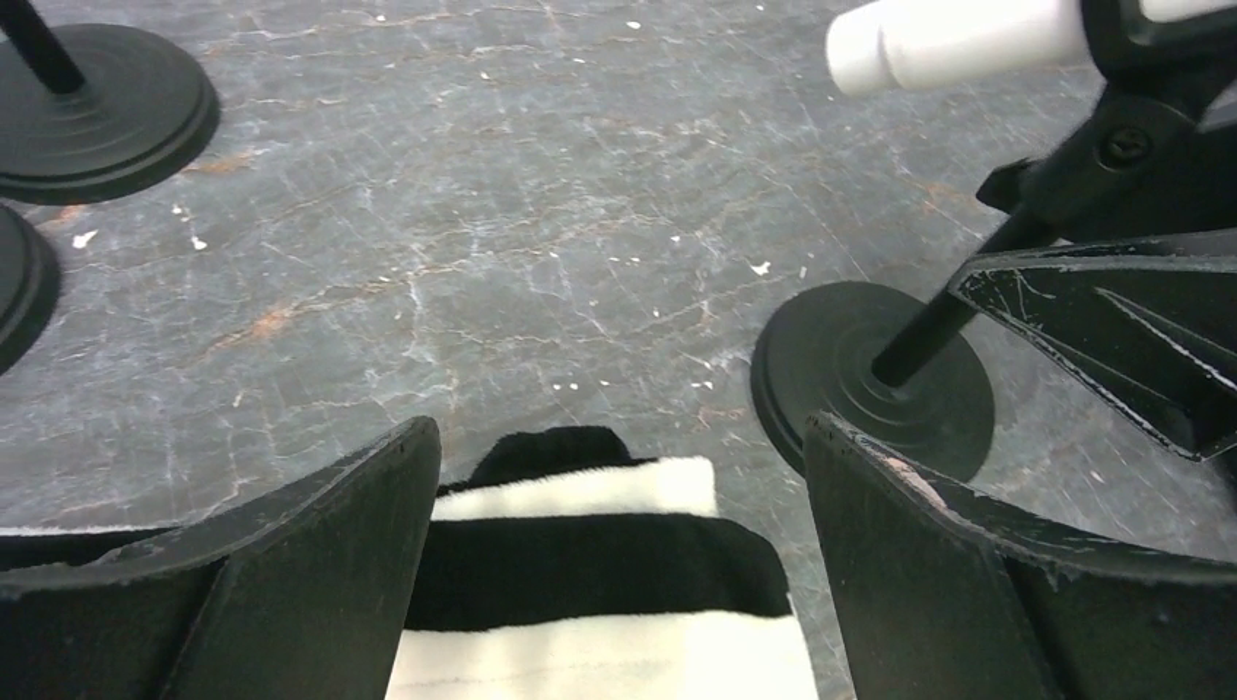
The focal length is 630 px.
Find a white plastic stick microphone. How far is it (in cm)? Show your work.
Pixel: (916, 44)
Opposite edges: (826, 51), (1083, 29)
Size in the image = sqrt((1083 - 826)**2 + (51 - 29)**2) = 258 px
True size ~ 6.7 cm
Depth = focal length * true size / size in the image = 630 * 6.7 / 258 = 16.4 cm
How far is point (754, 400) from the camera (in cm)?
28.2
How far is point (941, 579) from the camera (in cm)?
8.4
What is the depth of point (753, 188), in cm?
35.1
